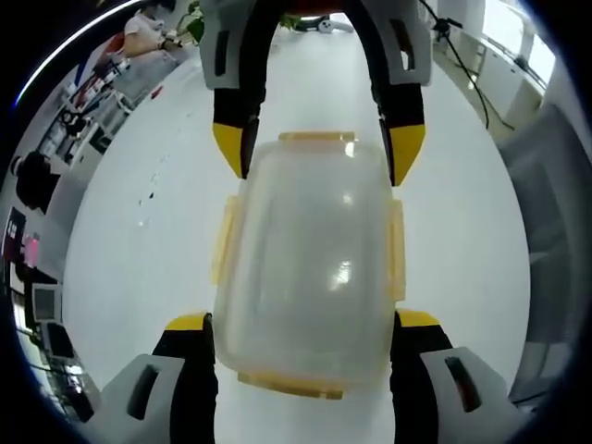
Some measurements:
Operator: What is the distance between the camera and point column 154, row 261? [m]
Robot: 0.209 m
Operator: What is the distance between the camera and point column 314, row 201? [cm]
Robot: 17.2 cm
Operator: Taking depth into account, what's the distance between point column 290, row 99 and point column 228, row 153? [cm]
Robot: 23.0 cm
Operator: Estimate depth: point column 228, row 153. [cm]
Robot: 12.3 cm
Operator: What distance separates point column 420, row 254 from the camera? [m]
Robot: 0.164 m
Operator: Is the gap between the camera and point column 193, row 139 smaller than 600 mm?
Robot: yep
